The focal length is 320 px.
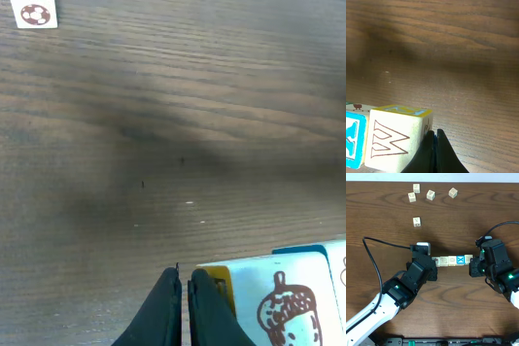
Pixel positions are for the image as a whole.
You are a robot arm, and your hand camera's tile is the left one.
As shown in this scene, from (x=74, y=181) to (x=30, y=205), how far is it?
0.108 ft

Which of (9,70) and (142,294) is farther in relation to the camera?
(9,70)

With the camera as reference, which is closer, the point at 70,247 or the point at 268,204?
the point at 70,247

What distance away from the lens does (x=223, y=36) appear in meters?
0.314

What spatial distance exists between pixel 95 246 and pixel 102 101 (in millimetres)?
115

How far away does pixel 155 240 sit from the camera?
22.9 cm

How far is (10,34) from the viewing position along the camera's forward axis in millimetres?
259

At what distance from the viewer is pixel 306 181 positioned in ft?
0.910

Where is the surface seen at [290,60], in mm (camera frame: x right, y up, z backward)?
(123, 118, -325)

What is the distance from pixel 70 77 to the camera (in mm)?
258

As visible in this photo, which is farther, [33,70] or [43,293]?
[33,70]

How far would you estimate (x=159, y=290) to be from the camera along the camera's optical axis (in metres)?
0.077

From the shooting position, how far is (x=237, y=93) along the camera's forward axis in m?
0.294

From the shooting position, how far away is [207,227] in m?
0.242

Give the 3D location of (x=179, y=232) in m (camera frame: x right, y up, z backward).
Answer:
(0.005, -0.044, -0.235)

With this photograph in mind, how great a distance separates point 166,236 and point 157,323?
0.559ft

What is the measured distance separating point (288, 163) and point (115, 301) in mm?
184

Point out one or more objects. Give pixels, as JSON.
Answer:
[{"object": "acorn block", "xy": [290, 308]}]
